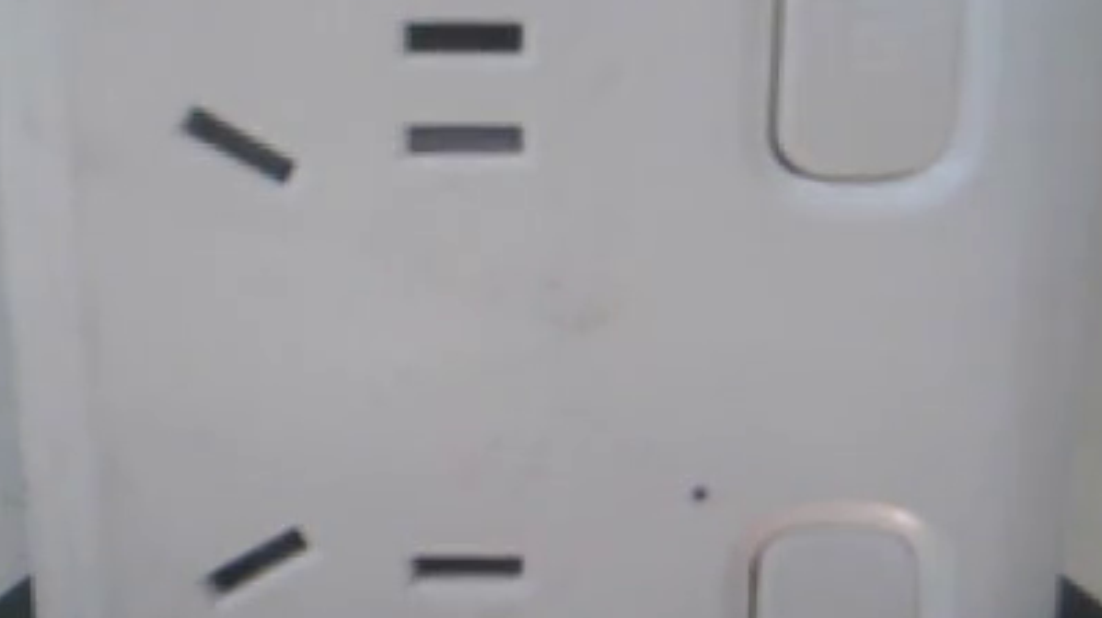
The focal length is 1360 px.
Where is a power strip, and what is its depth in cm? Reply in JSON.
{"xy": [553, 368], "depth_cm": 7.2}
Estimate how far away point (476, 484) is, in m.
0.074
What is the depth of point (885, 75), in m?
0.069
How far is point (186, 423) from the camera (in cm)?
7.3
